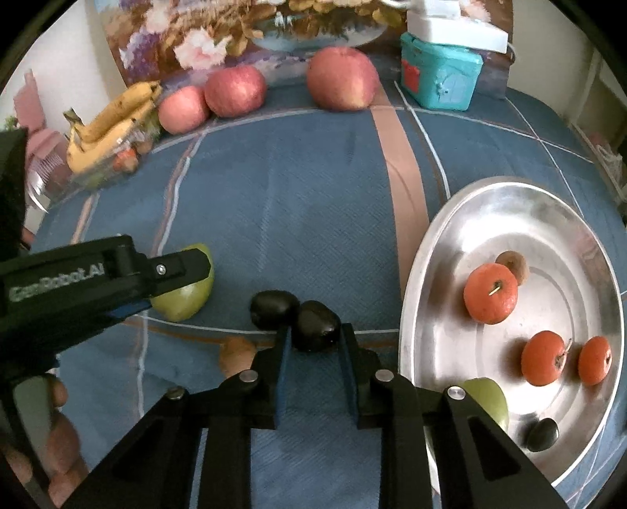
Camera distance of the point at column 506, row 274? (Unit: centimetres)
The camera is separated from the point at column 506, row 274 by 10.7 cm.
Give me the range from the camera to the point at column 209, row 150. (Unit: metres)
The distance between the lens and the point at column 209, row 150 is 0.218 m.
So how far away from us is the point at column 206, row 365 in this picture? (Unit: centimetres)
From the viewpoint of this photo, the point at column 206, row 365 is 14.1 cm away.
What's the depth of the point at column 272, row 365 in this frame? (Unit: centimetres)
The point at column 272, row 365 appears at a camera distance of 8.6 cm.
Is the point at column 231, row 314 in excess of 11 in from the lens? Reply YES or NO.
NO
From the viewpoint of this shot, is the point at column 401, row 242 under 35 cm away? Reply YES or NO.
YES
